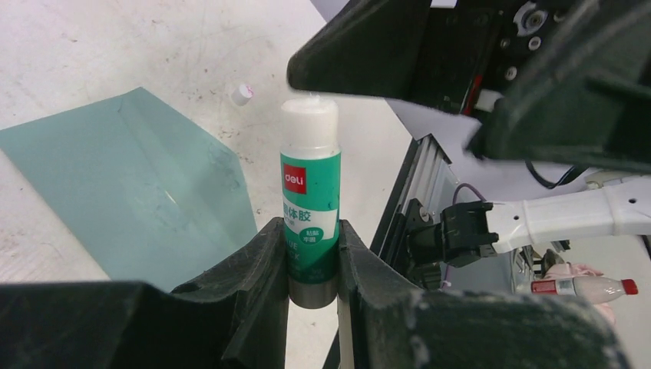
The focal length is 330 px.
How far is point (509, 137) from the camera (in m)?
0.08
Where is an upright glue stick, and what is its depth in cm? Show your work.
Pixel: (308, 193)
Opposite edges: (283, 202), (339, 202)
Apparent size = 339 - 283 = 56 px
Physical size ≈ 1.8 cm
Distance = focal length · physical size / apparent size = 330 · 1.8 / 56 = 10.6 cm
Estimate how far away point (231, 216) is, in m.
0.36
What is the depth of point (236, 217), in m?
0.36
